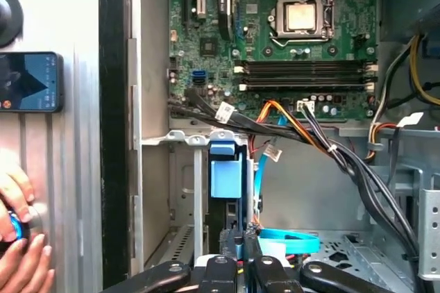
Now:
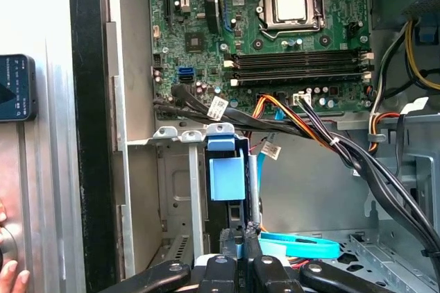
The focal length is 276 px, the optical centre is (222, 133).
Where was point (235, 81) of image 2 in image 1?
[244, 86]
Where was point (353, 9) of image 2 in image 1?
[362, 21]
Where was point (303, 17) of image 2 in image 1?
[312, 27]
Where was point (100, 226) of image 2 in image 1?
[116, 212]
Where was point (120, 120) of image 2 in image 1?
[136, 123]
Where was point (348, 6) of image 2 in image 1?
[357, 18]
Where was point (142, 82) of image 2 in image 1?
[158, 84]
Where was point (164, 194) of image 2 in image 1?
[173, 186]
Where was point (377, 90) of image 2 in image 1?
[380, 100]
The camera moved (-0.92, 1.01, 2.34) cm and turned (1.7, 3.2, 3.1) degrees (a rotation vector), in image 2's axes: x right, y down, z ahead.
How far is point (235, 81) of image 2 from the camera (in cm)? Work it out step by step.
Match in image 1: (244, 86)
Lens distortion: small
Corrected for the turn = (244, 86) rotated by (-1.7, -3.2, -3.1) degrees = (226, 94)
Shift in y = 94 − 81 = 13 px
Pixels from centre = 94 − 133 = -39 px
Depth = (focal length × move down − pixels from centre × move ahead) ÷ shift = (276 × 1.01 − (-39) × 2.34) ÷ 13 = (278.76 − (-91.26)) ÷ 13 = 370.02 ÷ 13 = 28.5 cm
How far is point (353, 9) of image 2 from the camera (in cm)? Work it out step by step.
Match in image 1: (362, 21)
Lens distortion: small
Corrected for the turn = (362, 21) rotated by (-1.7, -3.2, -3.1) degrees = (336, 26)
Shift in x = 336 − 353 = -17 px
Pixels from centre = 336 − 222 = 114 px
Depth = (focal length × move right − pixels from centre × move ahead) ÷ shift = (276 × (-0.92) − 114 × 2.34) ÷ (-17) = (-253.92 − 266.76) ÷ (-17) = -520.68 ÷ (-17) = 30.6 cm
